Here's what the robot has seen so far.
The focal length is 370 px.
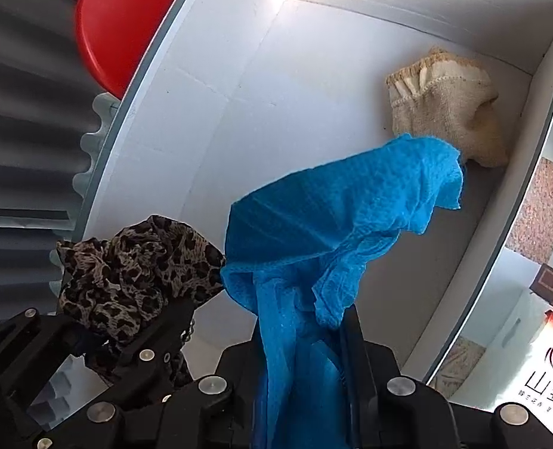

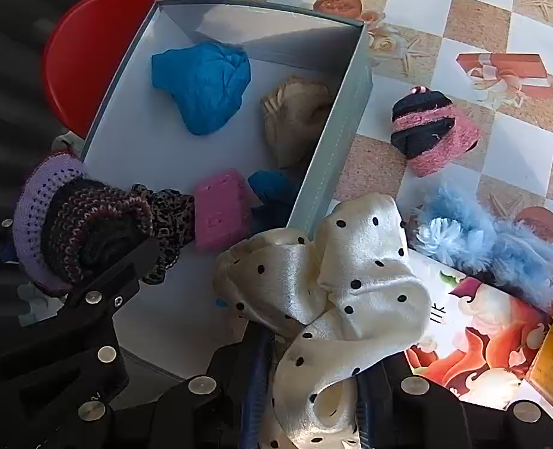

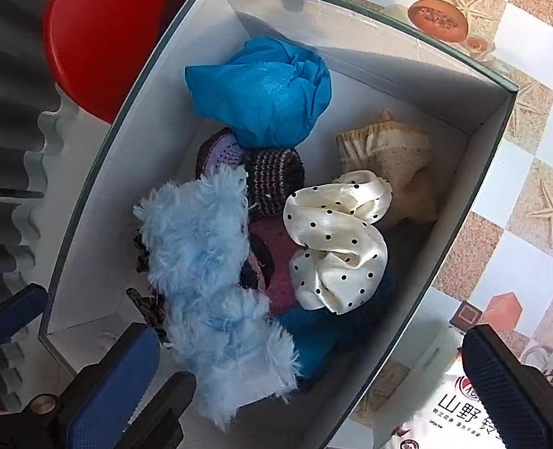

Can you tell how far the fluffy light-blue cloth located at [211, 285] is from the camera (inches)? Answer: ~6.6 in
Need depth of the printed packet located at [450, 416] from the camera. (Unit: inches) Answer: ~7.3 in
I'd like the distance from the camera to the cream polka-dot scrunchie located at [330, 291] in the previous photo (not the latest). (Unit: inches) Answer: ~3.9 in
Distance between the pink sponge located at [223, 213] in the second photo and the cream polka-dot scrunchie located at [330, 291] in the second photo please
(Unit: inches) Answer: ~8.7 in
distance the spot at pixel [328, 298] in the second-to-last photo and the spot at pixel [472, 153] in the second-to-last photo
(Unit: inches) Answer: ~10.1 in
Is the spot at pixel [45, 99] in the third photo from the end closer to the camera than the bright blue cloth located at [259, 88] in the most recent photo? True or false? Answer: false
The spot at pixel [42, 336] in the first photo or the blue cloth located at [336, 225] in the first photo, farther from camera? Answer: the spot at pixel [42, 336] in the first photo
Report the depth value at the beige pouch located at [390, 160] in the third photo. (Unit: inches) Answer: ~8.5 in
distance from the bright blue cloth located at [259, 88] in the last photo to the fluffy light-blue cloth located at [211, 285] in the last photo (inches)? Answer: ~4.7 in
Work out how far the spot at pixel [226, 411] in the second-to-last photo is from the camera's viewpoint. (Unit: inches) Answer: ~3.0 in
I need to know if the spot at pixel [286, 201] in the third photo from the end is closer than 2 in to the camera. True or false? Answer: false
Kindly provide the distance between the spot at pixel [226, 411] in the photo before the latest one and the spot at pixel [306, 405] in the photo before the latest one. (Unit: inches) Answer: ~0.9 in
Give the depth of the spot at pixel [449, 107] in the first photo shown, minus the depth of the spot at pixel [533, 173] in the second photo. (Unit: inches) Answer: -4.0 in
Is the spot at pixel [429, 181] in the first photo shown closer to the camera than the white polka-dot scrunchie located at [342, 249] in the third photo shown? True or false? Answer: true
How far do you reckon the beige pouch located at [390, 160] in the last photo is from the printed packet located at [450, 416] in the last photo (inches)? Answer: ~6.5 in
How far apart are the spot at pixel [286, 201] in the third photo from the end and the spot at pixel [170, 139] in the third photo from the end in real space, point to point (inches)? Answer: ~6.7 in
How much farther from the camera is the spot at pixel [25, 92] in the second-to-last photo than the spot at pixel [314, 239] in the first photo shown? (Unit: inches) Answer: 31.3 in
